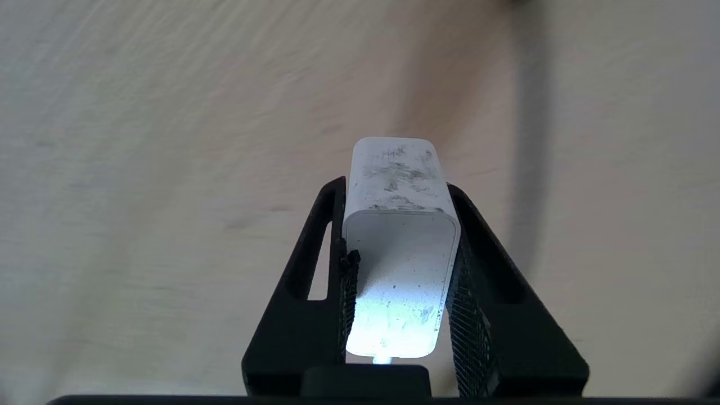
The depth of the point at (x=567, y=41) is 15.7 centimetres.
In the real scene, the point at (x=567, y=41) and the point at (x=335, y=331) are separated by 16.0 centimetres, point to point.
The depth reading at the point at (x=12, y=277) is 16.0 centimetres.
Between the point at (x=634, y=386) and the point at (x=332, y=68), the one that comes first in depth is the point at (x=332, y=68).
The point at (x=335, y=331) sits 7.0 centimetres from the camera.
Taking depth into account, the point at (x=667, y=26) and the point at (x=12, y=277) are 30.8 centimetres apart.
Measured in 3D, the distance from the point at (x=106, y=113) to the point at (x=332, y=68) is 9.6 centimetres.
